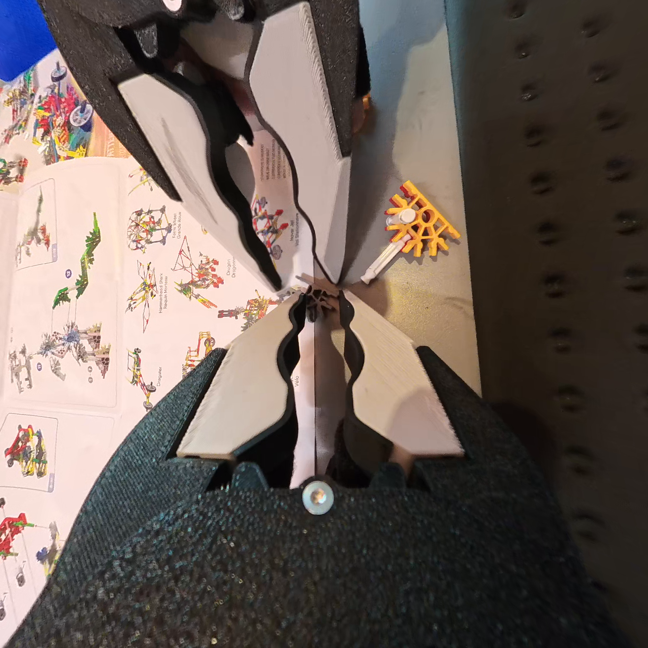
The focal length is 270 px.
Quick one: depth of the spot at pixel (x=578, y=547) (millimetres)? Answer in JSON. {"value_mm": 96}
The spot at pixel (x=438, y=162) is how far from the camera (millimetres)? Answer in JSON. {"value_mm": 147}
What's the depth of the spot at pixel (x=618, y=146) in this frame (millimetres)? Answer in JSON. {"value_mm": 105}
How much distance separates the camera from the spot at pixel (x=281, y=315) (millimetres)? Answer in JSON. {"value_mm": 113}
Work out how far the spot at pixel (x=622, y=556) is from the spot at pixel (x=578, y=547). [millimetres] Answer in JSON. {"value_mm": 11}
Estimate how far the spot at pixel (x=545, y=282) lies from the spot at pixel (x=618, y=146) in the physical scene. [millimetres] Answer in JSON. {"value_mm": 58}
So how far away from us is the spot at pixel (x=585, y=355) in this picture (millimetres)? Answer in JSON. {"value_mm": 101}
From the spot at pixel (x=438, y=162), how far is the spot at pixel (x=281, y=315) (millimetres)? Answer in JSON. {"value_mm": 121}
